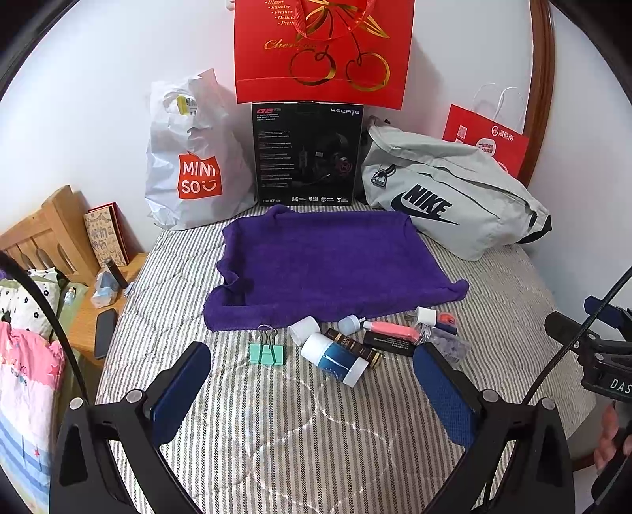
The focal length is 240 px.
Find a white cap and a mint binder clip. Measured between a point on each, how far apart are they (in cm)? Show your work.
White cap: at (303, 329), depth ≈ 28.5 cm
Mint binder clip: at (267, 348), depth ≈ 27.6 cm
Offset across the image ≈ 4.8 cm
Depth offset = 28.5 - 27.6 = 0.9 cm
Straight-line distance = √(offset across the image² + depth offset²) = √(4.8² + 0.9²) = 4.9 cm
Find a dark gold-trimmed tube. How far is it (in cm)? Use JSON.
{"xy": [356, 348], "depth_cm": 28.6}
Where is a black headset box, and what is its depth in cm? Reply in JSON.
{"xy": [308, 154], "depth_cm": 43.1}
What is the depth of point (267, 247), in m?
0.41
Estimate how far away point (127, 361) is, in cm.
25.7
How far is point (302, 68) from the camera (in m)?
0.30
